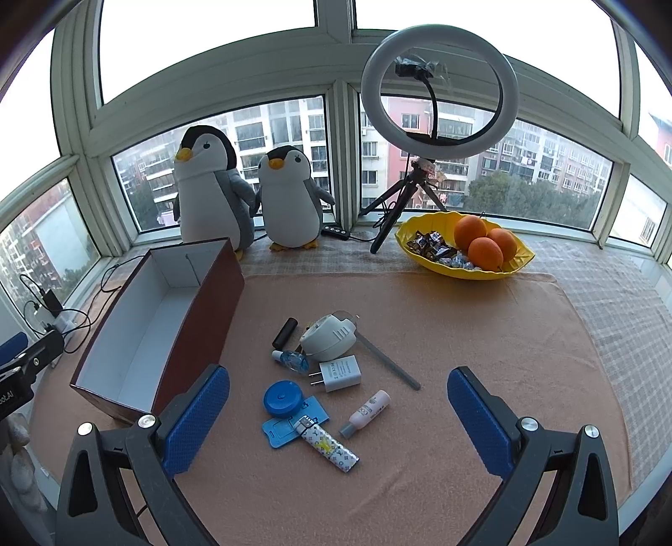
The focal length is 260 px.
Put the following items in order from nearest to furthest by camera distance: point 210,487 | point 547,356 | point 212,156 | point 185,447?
1. point 185,447
2. point 210,487
3. point 547,356
4. point 212,156

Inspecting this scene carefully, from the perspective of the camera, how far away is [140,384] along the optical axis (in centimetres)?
30.9

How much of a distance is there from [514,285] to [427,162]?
0.296m

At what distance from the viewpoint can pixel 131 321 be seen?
1.147 feet

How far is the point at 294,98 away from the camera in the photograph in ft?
1.375

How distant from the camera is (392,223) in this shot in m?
0.496

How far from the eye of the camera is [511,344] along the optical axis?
0.339 m

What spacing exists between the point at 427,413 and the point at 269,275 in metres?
0.365

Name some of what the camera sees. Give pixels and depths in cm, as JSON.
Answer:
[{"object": "lighter", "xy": [328, 445], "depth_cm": 24.9}]

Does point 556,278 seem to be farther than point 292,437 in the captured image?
Yes

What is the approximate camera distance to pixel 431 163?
0.410 metres

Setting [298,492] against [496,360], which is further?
[496,360]

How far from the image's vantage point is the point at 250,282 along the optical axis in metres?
0.476

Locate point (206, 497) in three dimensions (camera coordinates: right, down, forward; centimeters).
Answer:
(-15.4, 24.2, 20.4)

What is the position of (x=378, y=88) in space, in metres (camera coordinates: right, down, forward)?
(0.060, -0.296, 0.289)

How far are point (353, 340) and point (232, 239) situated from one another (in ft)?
1.153

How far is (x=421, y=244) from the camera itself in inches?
18.96

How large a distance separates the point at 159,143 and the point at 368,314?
2.177ft
